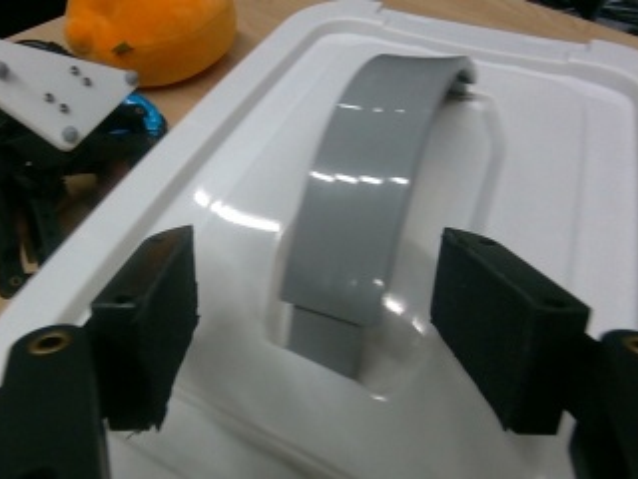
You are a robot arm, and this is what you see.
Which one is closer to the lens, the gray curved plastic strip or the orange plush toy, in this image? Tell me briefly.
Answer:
The gray curved plastic strip.
